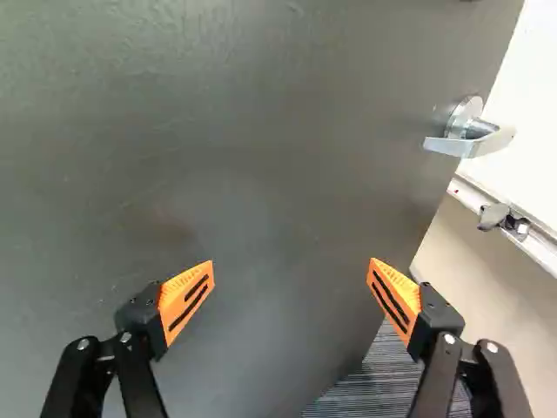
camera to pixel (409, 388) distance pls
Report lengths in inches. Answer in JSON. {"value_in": 32.8}
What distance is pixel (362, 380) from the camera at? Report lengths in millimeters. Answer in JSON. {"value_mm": 862}
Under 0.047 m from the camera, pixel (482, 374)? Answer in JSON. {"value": false}
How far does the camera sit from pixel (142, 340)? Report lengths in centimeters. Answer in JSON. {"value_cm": 10.4}
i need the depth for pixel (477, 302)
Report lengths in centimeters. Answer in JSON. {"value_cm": 89.4}
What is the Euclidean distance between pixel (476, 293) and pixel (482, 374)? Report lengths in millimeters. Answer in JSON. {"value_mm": 1134}
